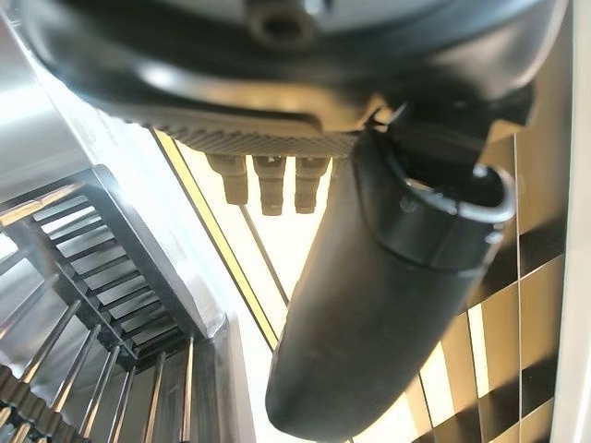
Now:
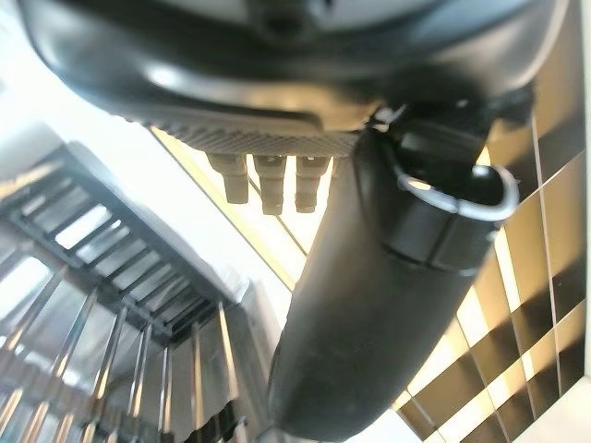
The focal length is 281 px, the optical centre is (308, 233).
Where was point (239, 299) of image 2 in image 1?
[211, 335]
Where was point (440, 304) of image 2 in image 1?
on the gripper
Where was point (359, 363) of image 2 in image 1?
on the gripper
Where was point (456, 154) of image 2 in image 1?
on the gripper
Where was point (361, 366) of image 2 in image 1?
on the gripper
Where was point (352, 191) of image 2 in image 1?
on the gripper
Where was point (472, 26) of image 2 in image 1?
on the gripper
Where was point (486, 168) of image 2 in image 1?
on the gripper
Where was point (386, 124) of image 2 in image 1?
on the gripper
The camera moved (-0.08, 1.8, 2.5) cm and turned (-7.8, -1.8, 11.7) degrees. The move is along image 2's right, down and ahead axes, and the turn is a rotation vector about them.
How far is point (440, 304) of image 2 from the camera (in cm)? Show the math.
Match in image 1: it moves with the camera, so can't triangulate
Depth by eye ≈ 6.1 cm
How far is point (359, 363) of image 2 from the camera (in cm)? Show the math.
Match in image 1: it moves with the camera, so can't triangulate
Depth by eye ≈ 7.5 cm
